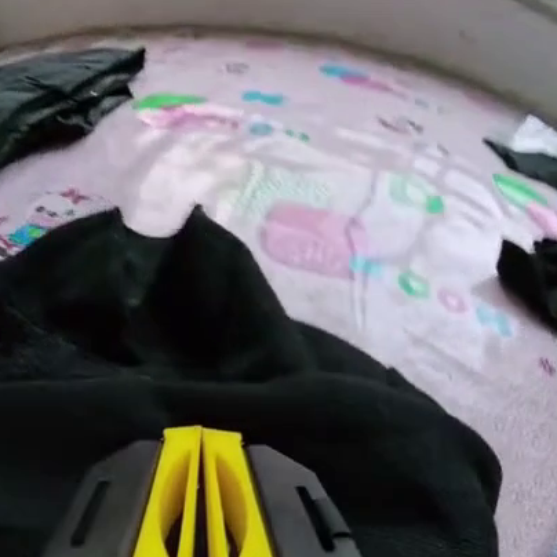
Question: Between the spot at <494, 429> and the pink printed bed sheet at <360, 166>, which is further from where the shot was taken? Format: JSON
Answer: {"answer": "pink printed bed sheet at <360, 166>"}

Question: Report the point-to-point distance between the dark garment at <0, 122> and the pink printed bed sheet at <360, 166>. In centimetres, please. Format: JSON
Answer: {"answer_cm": 57.5}

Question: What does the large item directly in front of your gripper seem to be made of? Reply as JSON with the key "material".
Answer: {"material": "fabric"}

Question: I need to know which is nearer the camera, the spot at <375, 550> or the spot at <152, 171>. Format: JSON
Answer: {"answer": "spot at <375, 550>"}

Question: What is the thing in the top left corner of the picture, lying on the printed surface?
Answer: It looks like a dark piece of folded clothing or cloth.

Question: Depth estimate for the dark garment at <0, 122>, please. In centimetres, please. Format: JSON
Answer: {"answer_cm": 52.9}

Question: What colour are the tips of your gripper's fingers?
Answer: The tips of the gripper's fingers are yellow.

